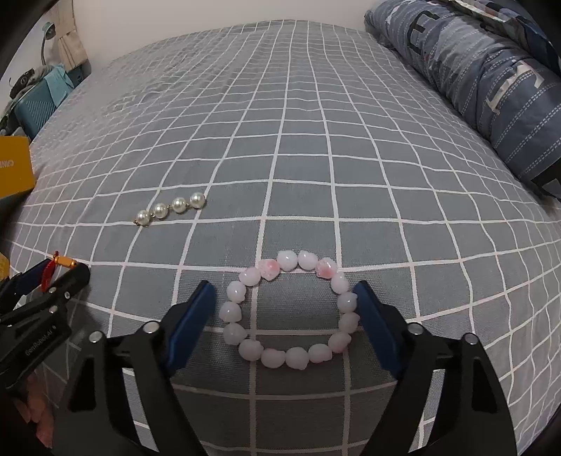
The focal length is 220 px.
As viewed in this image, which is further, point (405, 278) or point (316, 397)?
point (405, 278)

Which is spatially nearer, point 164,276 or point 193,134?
point 164,276

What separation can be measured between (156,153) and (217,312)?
0.620 feet

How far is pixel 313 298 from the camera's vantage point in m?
0.12

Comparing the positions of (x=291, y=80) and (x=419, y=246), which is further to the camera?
(x=291, y=80)

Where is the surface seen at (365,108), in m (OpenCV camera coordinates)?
(0.113, -0.170, 0.259)

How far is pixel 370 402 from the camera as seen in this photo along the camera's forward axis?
82 millimetres

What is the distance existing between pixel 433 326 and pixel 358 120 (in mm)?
236

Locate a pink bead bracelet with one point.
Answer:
[290, 312]

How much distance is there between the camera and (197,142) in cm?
20.6

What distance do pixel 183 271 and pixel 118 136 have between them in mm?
279

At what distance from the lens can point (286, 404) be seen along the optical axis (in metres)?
0.08

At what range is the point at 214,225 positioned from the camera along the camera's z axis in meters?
0.14

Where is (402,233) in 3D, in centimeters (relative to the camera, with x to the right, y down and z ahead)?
(8.4, 0.4, 14.1)

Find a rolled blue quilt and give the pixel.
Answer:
[483, 77]

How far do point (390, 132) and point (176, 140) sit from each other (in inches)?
9.98

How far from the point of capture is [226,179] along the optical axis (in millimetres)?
169

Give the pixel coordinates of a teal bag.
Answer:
(35,105)

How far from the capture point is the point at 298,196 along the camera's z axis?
0.16 m

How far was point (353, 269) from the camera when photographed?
0.13m
